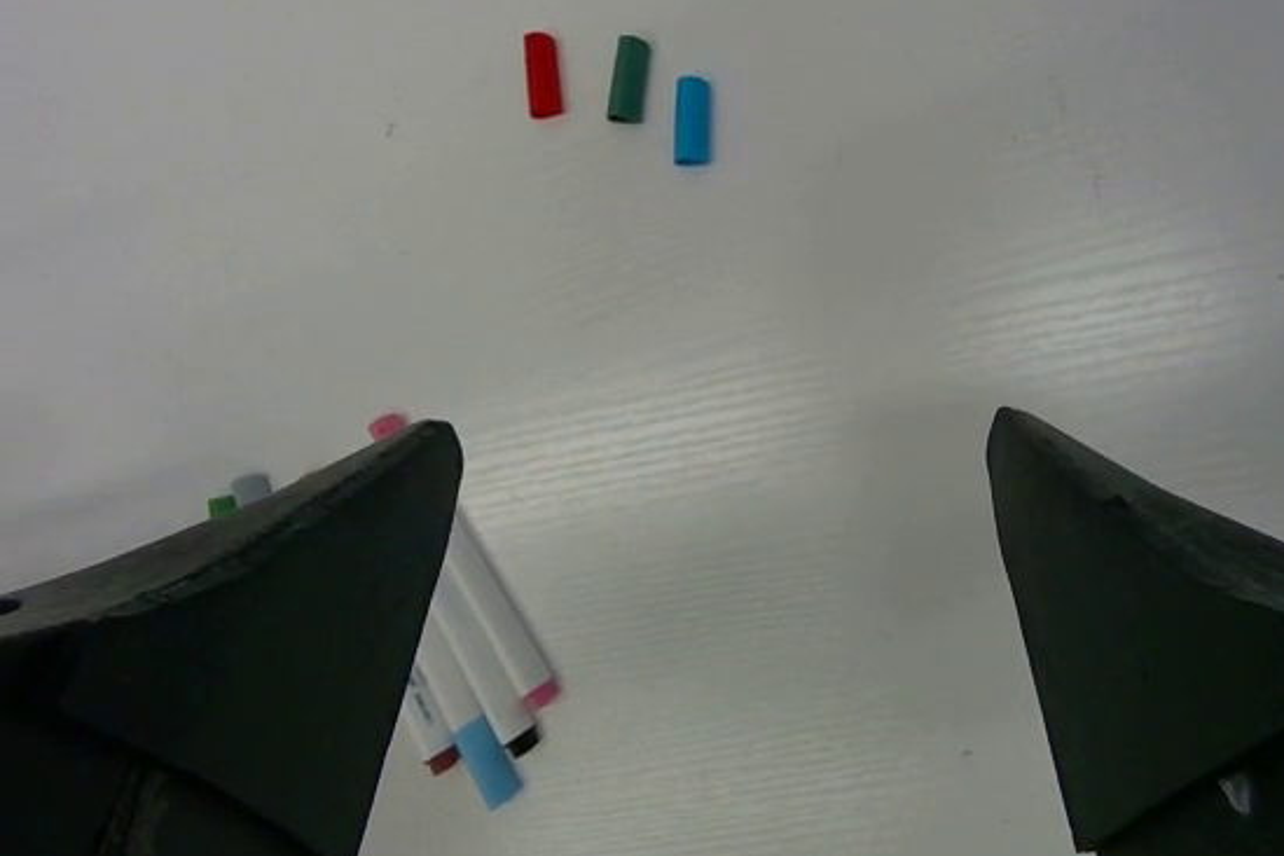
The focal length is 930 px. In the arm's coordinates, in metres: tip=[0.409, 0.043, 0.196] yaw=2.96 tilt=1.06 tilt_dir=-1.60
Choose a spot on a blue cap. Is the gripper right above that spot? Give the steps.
Blue cap: pixel (485, 756)
Going straight down, the gripper lands at: (870, 452)
Error right in the picture: about -0.141 m
Error up in the picture: about -0.106 m
Picture right, in the arm's axes = (cos(yaw), sin(yaw)) = (cos(2.96), sin(2.96)) = (-0.984, 0.181)
Picture up, in the arm's axes = (-sin(yaw), cos(yaw)) = (-0.181, -0.984)
Move = error right * picture right + error up * picture up = -0.141 * (-0.984, 0.181) + (-0.106) * (-0.181, -0.984) = (0.158, 0.079) m
Goal = tip + move = (0.409, 0.043) + (0.158, 0.079) = (0.567, 0.122) m
Length of the move = sqrt(0.158^2 + 0.079^2) = 0.177 m
Lined up (within 0.02 m)? 0.177 >= 0.02, so no
